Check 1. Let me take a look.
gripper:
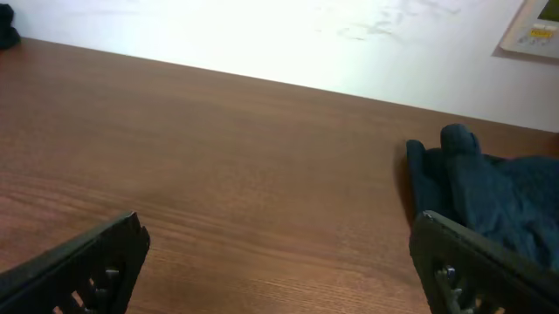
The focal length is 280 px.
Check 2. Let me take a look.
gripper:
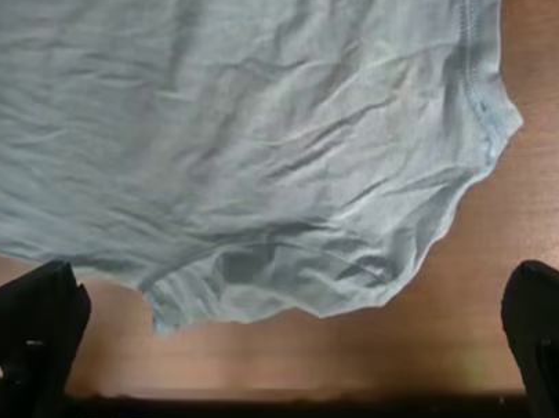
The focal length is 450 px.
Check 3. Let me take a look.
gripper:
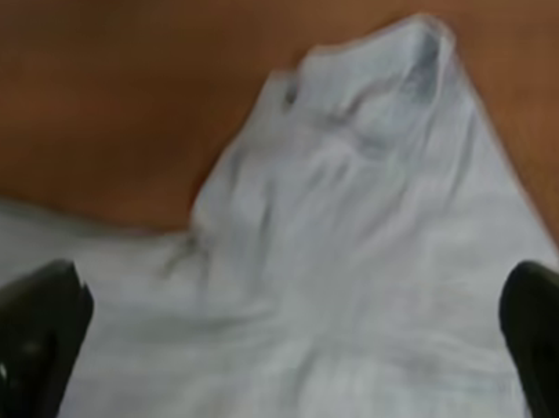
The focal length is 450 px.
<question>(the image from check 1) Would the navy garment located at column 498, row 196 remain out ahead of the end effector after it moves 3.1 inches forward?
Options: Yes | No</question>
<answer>Yes</answer>
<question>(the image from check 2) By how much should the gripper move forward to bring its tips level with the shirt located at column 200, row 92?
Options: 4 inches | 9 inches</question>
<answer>9 inches</answer>
